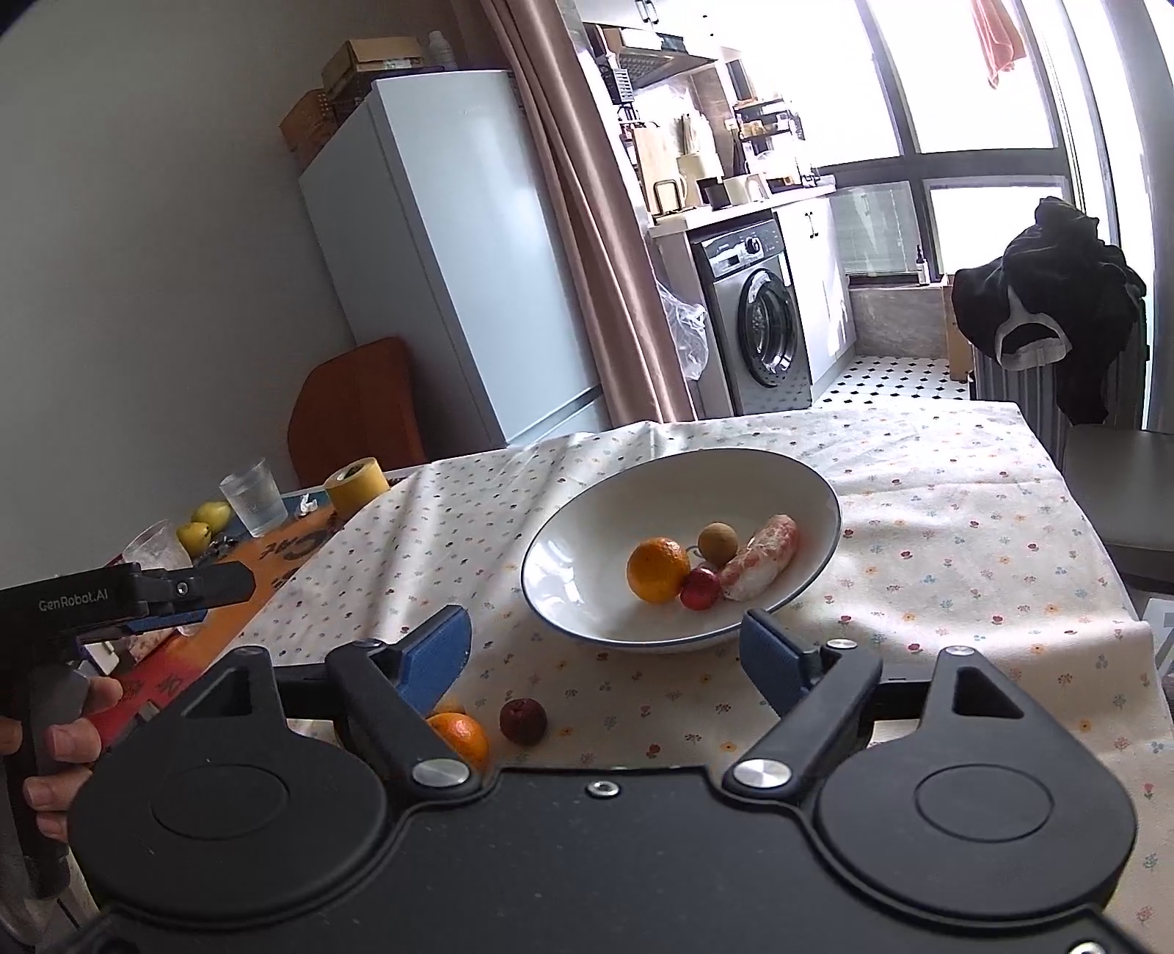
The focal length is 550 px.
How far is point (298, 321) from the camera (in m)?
1.27
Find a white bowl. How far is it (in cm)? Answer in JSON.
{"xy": [577, 561], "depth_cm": 38.1}
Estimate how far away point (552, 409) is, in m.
1.26
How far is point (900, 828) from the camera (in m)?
0.04
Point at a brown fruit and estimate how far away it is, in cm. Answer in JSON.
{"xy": [719, 544], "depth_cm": 34.0}
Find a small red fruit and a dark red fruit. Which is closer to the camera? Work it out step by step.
Small red fruit: at (703, 588), depth: about 31.1 cm
Dark red fruit: at (523, 717), depth: about 26.6 cm
Depths: 26.6 < 31.1
Answer: dark red fruit
